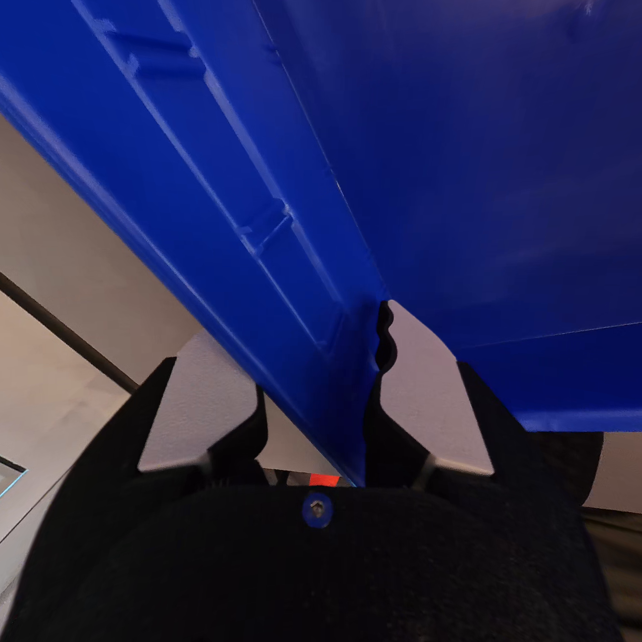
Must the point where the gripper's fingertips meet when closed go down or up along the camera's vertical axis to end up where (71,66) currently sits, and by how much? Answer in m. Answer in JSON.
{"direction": "up", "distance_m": 0.041}

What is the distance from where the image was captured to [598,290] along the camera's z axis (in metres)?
0.134

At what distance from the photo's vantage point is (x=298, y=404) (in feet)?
0.297

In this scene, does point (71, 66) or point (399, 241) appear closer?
point (71, 66)

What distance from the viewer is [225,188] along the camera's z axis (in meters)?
0.078

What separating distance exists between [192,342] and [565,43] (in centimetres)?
16.0

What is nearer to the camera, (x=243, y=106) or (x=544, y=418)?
(x=243, y=106)

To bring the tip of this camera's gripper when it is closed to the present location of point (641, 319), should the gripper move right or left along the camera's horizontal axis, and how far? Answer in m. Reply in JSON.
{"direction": "right", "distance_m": 0.164}

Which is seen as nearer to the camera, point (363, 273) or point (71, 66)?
point (71, 66)

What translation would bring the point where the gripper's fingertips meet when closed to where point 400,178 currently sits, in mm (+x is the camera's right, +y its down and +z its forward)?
(38, -58, -18)

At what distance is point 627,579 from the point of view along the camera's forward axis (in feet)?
0.836

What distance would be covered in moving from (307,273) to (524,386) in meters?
0.137

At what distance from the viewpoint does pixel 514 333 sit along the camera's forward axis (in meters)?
0.161

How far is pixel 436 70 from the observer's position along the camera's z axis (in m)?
0.100

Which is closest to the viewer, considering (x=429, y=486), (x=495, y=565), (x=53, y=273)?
(x=495, y=565)

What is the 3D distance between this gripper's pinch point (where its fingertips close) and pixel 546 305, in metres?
0.123

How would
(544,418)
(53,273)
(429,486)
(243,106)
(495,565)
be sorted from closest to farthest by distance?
(495,565)
(429,486)
(243,106)
(544,418)
(53,273)

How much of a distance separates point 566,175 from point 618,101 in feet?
0.077

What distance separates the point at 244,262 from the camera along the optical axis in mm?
80

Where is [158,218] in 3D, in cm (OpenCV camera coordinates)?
(-3.7, -2.3, 6.2)

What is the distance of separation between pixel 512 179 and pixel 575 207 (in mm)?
30

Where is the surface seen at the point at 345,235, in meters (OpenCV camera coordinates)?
(0.012, -0.042, 0.133)

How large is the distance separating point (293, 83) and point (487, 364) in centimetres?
17.6

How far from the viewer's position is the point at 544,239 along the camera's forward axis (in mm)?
126

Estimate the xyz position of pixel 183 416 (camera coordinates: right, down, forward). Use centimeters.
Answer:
(-3.6, 2.5, 7.0)

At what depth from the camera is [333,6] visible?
0.096 meters

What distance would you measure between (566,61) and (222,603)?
0.169 meters
